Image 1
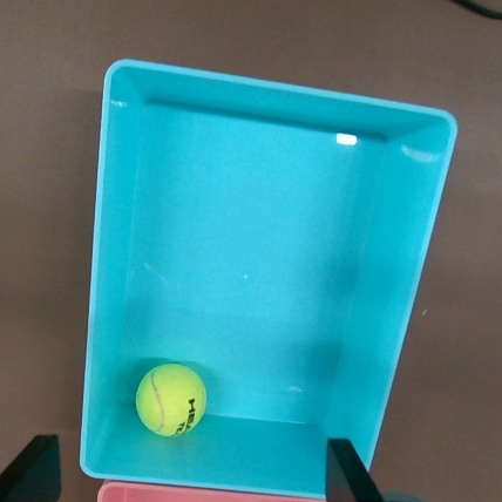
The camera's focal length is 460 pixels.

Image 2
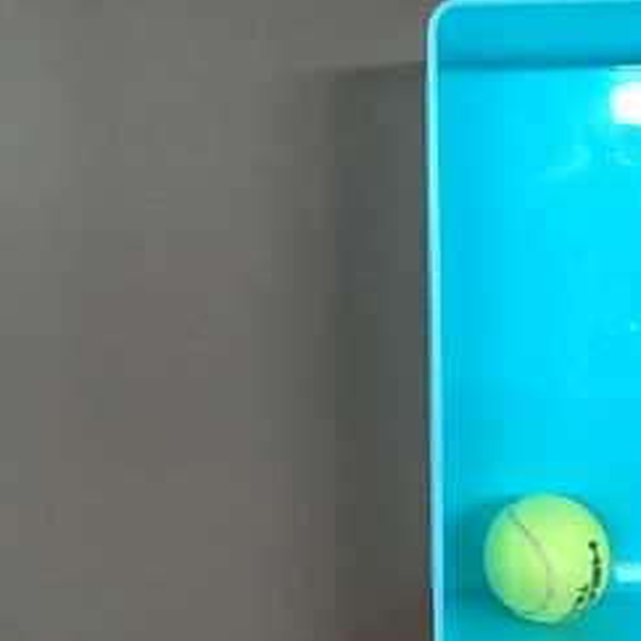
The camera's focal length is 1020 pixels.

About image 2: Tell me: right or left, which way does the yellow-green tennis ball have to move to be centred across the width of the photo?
left
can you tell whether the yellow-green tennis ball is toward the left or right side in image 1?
left
